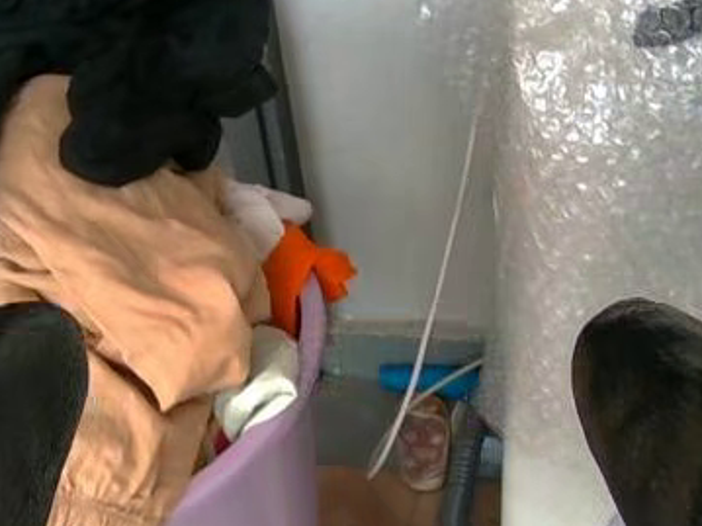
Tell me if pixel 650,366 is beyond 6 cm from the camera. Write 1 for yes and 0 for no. 1
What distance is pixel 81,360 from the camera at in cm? 10.1 cm.
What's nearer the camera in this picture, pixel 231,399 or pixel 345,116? Pixel 231,399.
